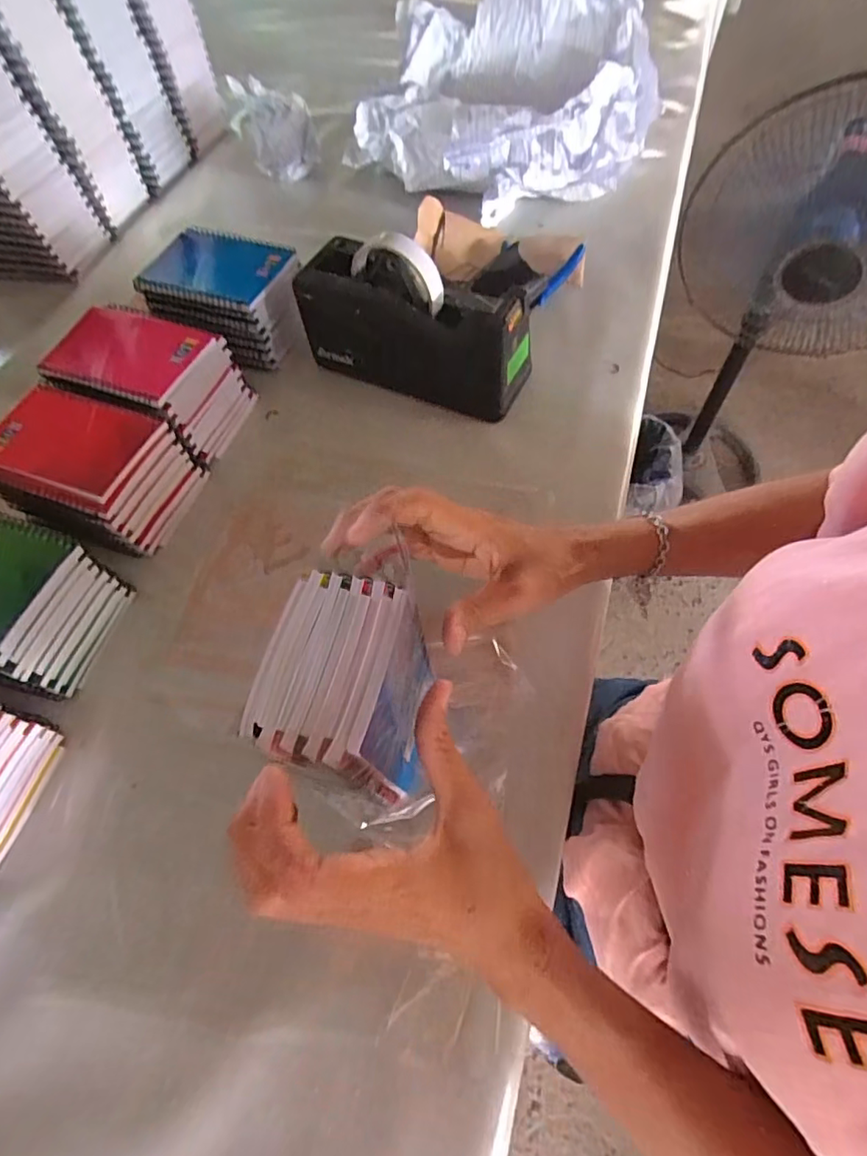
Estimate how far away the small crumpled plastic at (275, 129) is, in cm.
70.8
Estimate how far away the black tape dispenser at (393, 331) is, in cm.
48.9
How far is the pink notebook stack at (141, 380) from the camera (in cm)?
49.2
